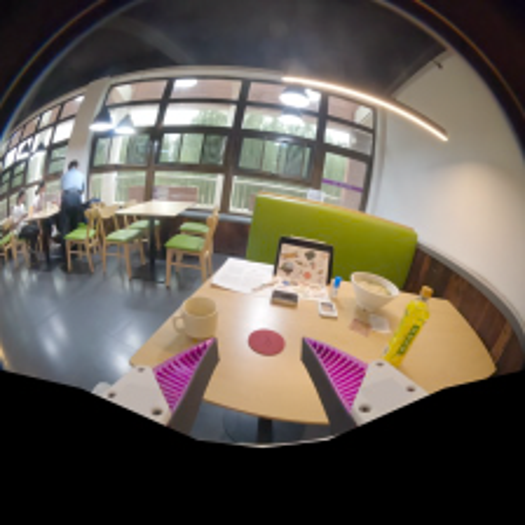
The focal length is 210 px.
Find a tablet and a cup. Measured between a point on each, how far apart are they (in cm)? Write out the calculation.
Tablet: at (298, 258), depth ≈ 87.9 cm
Cup: at (195, 308), depth ≈ 48.9 cm
Offset in the image plane ≈ 34.8 cm
Depth offset = 87.9 − 48.9 = 39.0 cm
Straight-line distance = √(offset in the image plane² + depth offset²) = √(34.8² + 39.0²) = 52.3 cm
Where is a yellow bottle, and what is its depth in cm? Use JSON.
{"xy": [416, 315], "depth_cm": 34.9}
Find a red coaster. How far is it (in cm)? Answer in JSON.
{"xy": [261, 341], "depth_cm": 47.9}
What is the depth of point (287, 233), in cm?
141.4
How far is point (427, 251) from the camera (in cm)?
116.0
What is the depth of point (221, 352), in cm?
42.1
